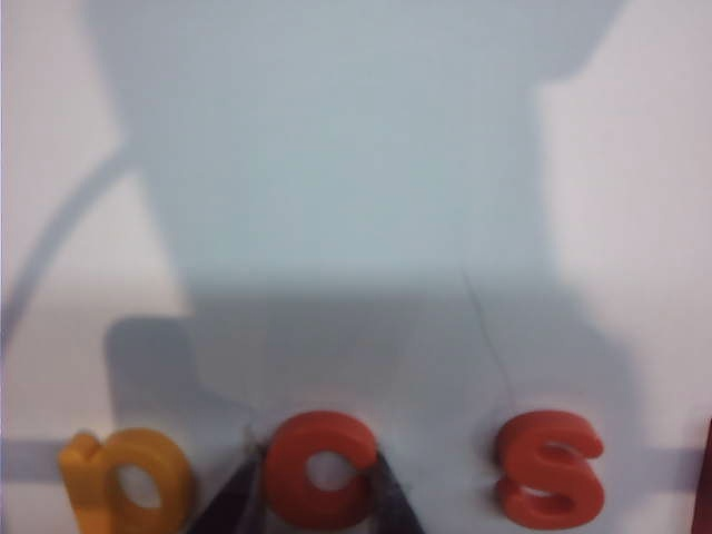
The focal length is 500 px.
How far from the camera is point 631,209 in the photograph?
8.8 cm

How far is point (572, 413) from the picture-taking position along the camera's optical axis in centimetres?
9.8

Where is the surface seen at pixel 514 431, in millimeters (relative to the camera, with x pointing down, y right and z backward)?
(32, 29, -97)

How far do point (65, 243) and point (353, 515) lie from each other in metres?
0.07

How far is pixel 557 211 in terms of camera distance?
0.288 ft

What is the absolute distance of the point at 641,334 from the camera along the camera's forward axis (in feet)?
0.31

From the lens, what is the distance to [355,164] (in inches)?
3.39

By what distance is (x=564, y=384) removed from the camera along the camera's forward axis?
0.10 m

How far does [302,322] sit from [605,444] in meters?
0.07

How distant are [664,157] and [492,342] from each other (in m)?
0.04

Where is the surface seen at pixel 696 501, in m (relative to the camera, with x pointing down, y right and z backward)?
(0.048, 0.068, -0.103)

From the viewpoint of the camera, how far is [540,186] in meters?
0.09

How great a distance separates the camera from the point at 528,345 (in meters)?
0.10

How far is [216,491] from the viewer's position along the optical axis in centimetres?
10.5

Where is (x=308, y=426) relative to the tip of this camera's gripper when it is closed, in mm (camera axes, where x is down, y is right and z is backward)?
(-7, -1, 0)

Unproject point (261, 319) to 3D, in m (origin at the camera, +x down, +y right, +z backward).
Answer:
(0.010, -0.019, -0.094)

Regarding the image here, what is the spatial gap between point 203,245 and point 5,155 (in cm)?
3.6

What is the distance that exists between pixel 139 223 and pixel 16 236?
0.074ft

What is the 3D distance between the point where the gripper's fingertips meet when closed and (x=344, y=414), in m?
0.01

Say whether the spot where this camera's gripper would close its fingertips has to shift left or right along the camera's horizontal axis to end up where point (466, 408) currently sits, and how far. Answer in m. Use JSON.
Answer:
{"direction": "right", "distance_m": 0.029}
